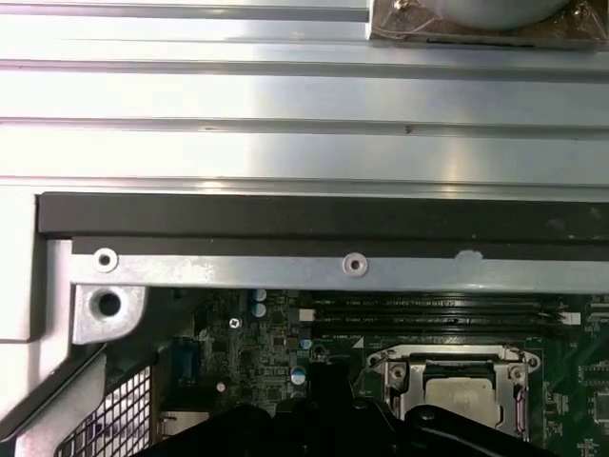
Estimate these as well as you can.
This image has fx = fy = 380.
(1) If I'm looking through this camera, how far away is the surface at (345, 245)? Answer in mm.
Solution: 76
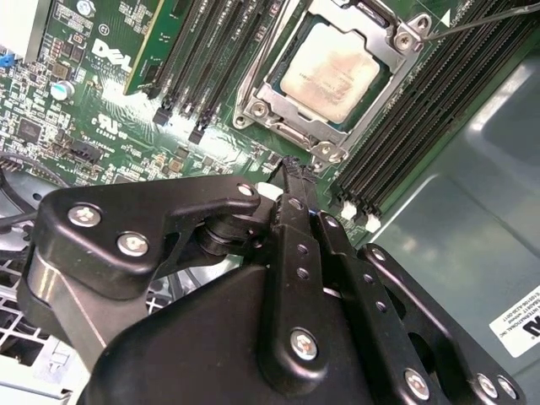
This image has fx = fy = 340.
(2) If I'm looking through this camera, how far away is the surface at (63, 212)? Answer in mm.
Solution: 67
